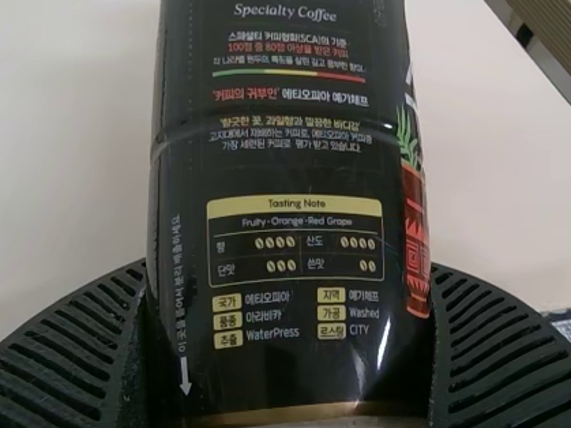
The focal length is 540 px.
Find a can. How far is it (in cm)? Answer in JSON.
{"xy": [289, 258], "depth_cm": 9.4}
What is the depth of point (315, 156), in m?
0.099
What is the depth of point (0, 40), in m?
0.216
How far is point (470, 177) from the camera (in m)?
0.231
